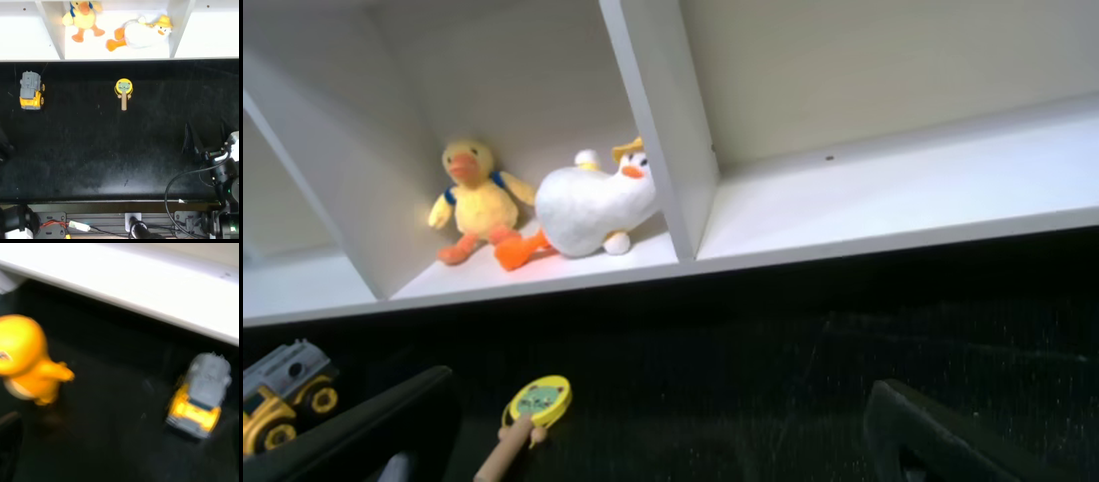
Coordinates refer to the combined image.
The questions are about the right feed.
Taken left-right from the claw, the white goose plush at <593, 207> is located 6.5 centimetres left.
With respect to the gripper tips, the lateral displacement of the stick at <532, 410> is 11.0 centimetres left.
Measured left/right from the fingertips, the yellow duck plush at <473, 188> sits 21.3 centimetres left.
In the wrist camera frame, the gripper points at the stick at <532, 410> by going down.
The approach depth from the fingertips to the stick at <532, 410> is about 16.4 centimetres.
